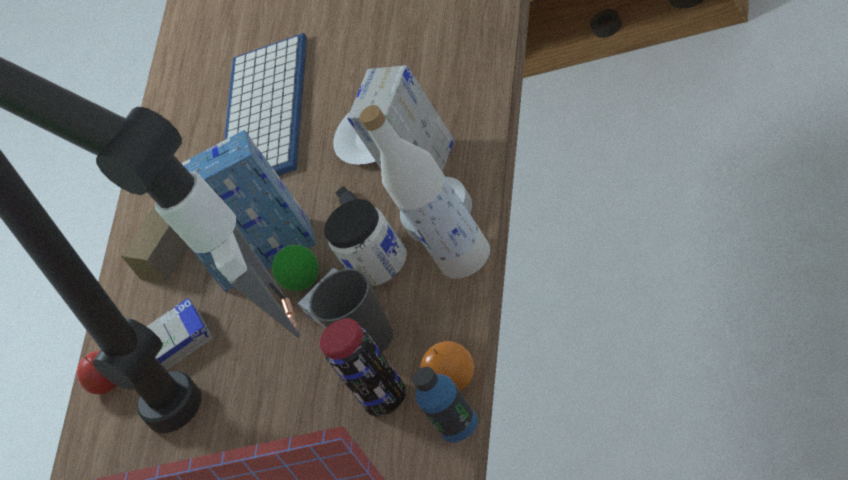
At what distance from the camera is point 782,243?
4.086m

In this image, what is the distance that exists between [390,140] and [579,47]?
1.697 m

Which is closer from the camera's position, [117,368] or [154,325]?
[117,368]

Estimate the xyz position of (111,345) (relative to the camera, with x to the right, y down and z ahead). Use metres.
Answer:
(-0.423, 0.143, 3.122)

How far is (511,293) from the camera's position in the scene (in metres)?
4.304

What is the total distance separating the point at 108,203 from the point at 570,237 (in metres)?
1.194

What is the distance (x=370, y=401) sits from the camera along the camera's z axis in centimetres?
304.6

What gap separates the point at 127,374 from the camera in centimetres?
314.0

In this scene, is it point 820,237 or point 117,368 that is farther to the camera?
point 820,237

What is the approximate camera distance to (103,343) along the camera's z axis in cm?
311.9

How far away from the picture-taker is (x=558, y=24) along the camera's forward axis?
4.741m

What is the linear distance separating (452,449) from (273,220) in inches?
20.22

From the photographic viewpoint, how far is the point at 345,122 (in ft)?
11.461

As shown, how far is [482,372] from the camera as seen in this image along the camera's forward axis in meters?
3.047

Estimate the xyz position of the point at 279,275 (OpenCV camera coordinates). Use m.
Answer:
(-0.205, 0.050, 3.272)

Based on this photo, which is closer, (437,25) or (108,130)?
(108,130)

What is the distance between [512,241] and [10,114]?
1566mm
